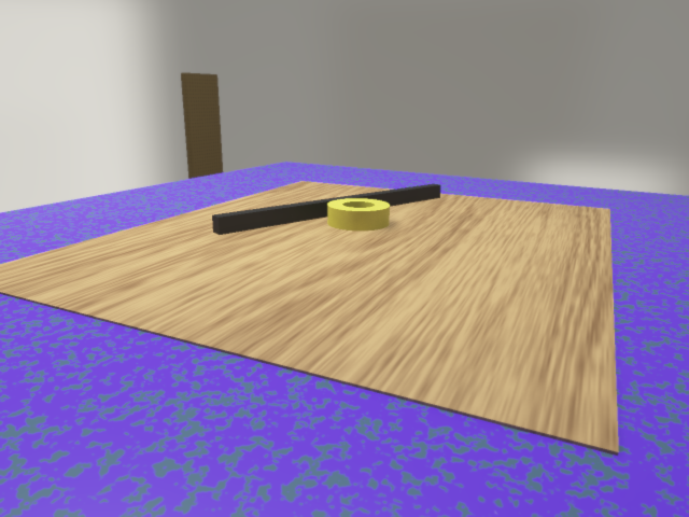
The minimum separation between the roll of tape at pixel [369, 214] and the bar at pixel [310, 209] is 1.0cm.
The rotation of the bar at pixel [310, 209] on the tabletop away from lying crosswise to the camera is 39°.
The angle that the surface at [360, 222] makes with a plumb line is 0°.
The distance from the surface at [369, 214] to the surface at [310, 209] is 7.1cm.
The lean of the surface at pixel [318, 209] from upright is 1°.
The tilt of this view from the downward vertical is 73°.
